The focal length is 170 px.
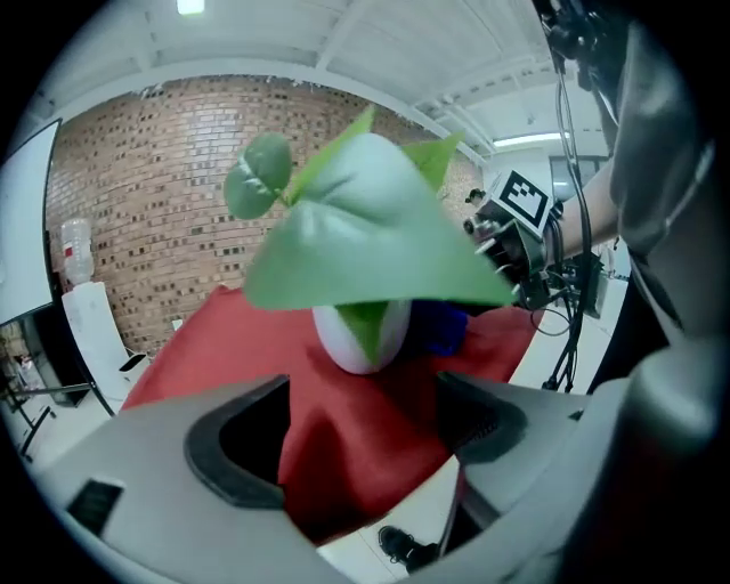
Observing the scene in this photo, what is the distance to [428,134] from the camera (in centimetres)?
211.4

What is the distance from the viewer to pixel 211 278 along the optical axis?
3.810 ft

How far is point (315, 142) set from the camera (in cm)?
135.6

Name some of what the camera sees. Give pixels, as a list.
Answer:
- white flower pot (334, 338)

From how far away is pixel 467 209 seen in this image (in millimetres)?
3056

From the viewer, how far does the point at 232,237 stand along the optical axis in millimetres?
1194

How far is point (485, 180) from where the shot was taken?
326.9 cm

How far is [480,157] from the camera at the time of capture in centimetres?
290.3

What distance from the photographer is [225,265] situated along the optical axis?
1.206 m
